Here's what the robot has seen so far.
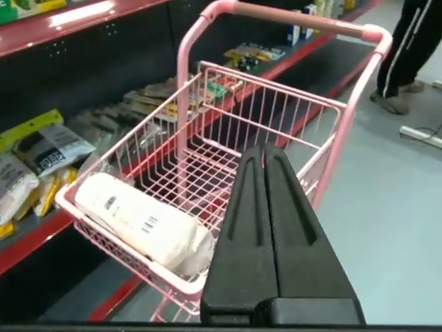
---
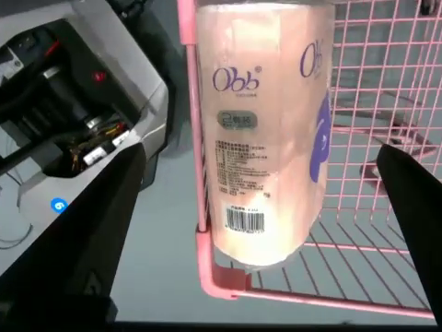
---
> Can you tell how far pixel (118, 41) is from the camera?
It's roughly 65 centimetres from the lens.
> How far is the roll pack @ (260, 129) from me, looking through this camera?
I'd estimate 18 centimetres.
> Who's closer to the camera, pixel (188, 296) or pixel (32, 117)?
Closer: pixel (32, 117)
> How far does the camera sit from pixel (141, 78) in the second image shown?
About 68 centimetres from the camera.
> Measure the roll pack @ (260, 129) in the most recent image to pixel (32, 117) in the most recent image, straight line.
They're about 70 centimetres apart.
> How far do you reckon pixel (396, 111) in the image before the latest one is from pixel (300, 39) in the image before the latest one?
That's roughly 68 centimetres.
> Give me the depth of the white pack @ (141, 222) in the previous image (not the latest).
I'd say 45 centimetres.
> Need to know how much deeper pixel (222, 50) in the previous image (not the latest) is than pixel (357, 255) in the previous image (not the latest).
by 27 centimetres
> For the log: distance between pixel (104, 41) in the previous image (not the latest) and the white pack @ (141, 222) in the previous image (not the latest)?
Roughly 70 centimetres.
